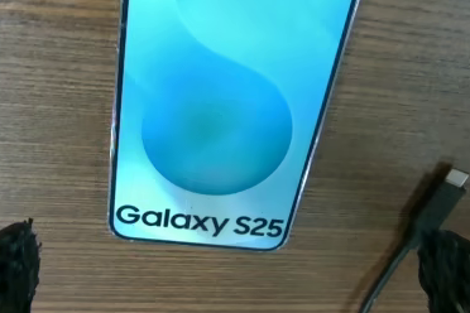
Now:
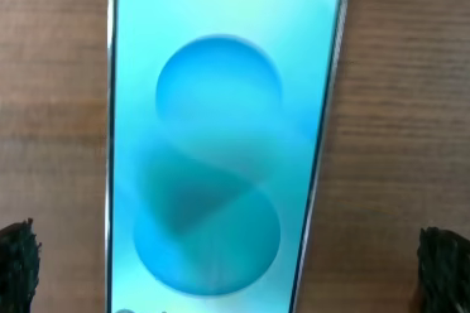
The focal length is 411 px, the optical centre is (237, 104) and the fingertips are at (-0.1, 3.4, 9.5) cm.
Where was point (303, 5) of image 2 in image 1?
out of view
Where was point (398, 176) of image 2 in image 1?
[412, 85]
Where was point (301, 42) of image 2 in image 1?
out of view
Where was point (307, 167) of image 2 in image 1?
[328, 70]
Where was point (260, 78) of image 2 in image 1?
out of view
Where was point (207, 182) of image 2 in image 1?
[224, 78]
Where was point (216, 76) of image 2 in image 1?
out of view
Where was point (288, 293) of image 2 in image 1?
[292, 196]
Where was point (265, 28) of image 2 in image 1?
out of view
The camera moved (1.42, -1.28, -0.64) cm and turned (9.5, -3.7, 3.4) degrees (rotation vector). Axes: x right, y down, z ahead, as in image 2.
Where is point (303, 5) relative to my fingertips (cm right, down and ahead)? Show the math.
In image 1: out of view, so can't triangulate
Estimated depth ≈ 12.5 cm
Right of the camera = (x - centre x) × depth / focal length = (303 - 237) × 12.5 / 411 = 2.0 cm
Down from the camera = (y - centre y) × depth / focal length = (5 - 104) × 12.5 / 411 = -3.0 cm
Offset = (right, down, depth) - fingertips = (2.0, -3.0, 12.5) - (-0.1, 3.4, 9.5) = (2.1, -6.4, 3.0) cm
If I closed now, would that point be between the fingertips? no
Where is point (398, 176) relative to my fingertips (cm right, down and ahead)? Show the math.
In image 1: (412, 85)
Lens distortion: small
Corrected for the turn = (412, 85) rotated by (-9.5, 3.7, -3.4) degrees = (446, 142)
Disparity in x = 446 - 398 = 48 px
Pixels from centre = 446 - 237 = 209 px
Depth = (focal length × move right - pixels from centre × move ahead) / disparity = (411 × 1.42 - 209 × (-0.64)) / 48 = (583.62 - (-133.76)) / 48 = 717.38 / 48 = 14.9 cm
Right of the camera = (x - centre x) × depth / focal length = (398 - 237) × 14.9 / 411 = 5.8 cm
Down from the camera = (y - centre y) × depth / focal length = (176 - 104) × 14.9 / 411 = 2.6 cm
Offset = (right, down, depth) - fingertips = (5.8, 2.6, 14.9) - (-0.1, 3.4, 9.5) = (5.9, -0.8, 5.4) cm
If I closed now, would that point be between the fingertips? no
